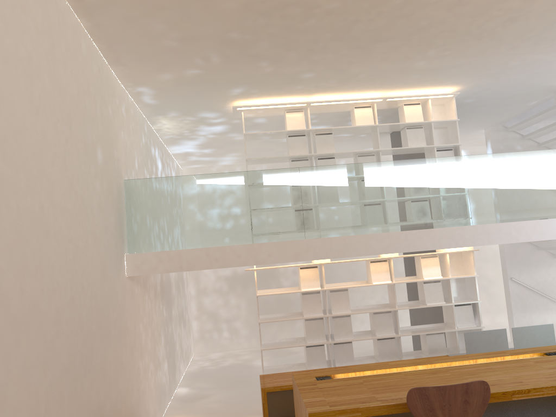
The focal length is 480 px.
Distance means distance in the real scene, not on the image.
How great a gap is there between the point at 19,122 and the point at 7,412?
149 centimetres

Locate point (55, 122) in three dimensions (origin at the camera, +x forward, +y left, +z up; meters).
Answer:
(3.19, 1.47, 0.57)

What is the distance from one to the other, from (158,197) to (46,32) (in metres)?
2.10

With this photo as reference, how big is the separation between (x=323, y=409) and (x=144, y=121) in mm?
5087

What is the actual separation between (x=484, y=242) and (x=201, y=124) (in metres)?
4.13

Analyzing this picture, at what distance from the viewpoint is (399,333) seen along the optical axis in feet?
20.1

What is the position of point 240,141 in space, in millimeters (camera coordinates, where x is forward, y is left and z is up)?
(8286, 649, 1154)

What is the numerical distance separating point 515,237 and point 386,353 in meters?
2.18

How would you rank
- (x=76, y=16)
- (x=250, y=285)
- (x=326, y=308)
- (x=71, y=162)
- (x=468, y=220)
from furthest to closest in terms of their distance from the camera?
(x=250, y=285)
(x=326, y=308)
(x=468, y=220)
(x=76, y=16)
(x=71, y=162)

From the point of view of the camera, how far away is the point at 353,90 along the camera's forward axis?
608cm

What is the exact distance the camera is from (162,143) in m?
7.87

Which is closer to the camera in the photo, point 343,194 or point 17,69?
point 17,69

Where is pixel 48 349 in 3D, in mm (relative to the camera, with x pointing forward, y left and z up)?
(2804, 1336, -821)

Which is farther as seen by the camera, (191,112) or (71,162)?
(191,112)

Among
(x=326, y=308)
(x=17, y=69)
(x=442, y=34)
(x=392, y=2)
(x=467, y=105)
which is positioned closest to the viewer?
(x=17, y=69)

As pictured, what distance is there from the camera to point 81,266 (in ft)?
11.4

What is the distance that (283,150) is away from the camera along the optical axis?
928 cm

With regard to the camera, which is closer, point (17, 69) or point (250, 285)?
point (17, 69)

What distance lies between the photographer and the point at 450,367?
2.77 m

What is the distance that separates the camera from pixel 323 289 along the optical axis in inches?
238

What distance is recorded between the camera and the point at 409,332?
6.19 meters

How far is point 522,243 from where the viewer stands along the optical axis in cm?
863

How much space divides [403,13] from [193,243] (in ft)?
9.73
